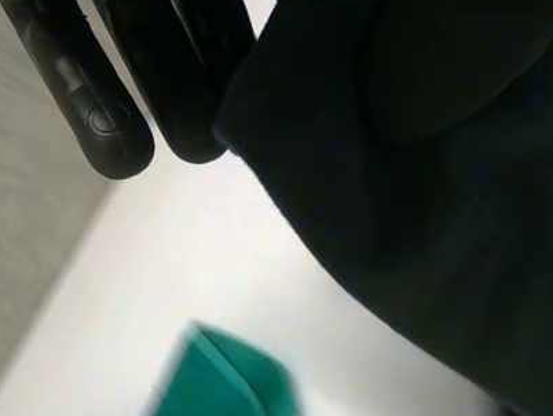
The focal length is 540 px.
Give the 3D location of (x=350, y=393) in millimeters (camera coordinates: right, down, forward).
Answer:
(38, 97, 292)

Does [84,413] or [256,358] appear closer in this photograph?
[256,358]

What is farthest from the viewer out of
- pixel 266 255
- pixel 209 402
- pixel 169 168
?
pixel 169 168

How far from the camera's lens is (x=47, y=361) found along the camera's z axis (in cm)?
61.5

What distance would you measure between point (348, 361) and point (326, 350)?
0.018 metres

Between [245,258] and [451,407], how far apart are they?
0.204 metres

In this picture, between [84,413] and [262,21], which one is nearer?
[84,413]

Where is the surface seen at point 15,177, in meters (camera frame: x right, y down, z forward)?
(-0.333, -0.040, 0.678)

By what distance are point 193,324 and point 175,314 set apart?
34 millimetres

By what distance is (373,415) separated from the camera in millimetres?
276

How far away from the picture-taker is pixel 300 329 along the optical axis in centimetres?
33.9

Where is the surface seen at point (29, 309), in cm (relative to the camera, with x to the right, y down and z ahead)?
(-32.4, 13.2, 70.8)

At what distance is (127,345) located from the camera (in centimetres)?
48.9

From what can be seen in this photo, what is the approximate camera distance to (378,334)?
0.296 metres

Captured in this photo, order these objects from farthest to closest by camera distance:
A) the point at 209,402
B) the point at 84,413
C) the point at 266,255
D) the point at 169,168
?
the point at 169,168 → the point at 84,413 → the point at 266,255 → the point at 209,402

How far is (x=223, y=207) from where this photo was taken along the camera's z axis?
482 mm

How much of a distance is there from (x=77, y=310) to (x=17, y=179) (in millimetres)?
194

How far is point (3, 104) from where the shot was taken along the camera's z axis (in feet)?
2.160

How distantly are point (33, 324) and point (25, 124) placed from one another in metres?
0.262

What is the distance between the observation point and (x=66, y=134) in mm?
707

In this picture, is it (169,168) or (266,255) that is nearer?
(266,255)

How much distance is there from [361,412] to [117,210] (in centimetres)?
48.9

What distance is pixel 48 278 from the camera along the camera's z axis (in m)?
0.717
